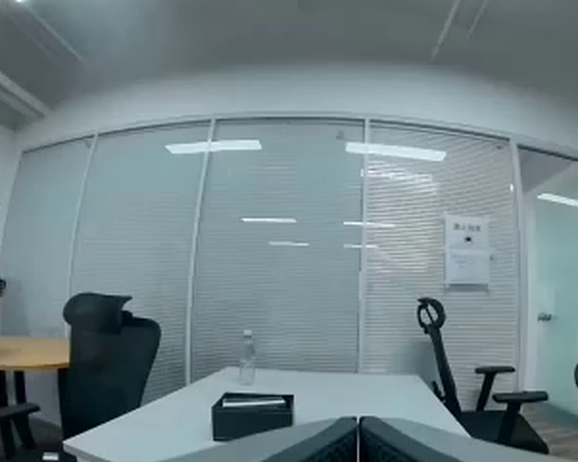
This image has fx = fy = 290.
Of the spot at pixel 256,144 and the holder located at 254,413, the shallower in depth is the holder located at 254,413.
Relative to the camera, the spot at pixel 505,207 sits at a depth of 5.3 feet.
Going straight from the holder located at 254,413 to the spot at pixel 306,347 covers 3.4 feet.
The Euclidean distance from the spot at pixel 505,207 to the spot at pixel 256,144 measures 5.7 feet.
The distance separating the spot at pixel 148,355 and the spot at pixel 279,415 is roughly 2.2 feet.
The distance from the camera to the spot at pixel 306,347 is 5.3 feet.
